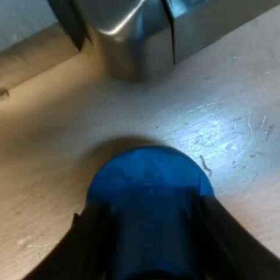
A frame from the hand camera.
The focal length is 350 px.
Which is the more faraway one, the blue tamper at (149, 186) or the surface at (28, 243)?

The surface at (28, 243) lies farther out.

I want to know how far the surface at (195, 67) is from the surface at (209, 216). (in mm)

That's roughly 83 mm.

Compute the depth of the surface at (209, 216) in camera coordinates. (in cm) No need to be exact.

10 cm or so.

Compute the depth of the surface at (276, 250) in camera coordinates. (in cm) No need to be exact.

Around 17 cm.

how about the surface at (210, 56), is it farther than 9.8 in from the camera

Nope.

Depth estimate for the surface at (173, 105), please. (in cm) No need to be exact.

About 16 cm.

